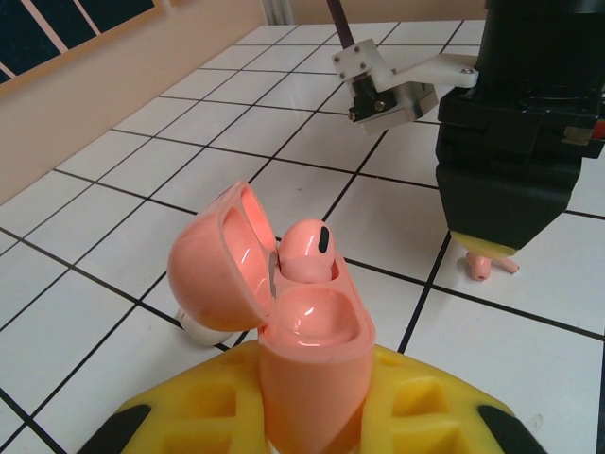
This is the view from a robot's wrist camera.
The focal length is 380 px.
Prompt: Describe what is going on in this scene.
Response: Yellow gripper fingers hold an open earbud case with one earbud in it, above a white tiled surface. Another robot gripper, mostly black, reaches in from the right, close to a small loose item that looks like the other earbud.

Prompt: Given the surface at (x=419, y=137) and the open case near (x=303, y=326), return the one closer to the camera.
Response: open case near (x=303, y=326)

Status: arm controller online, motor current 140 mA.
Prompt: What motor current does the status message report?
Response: The status message reports a motor current of 140 mA.

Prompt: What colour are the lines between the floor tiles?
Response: The lines between the tiles are black.

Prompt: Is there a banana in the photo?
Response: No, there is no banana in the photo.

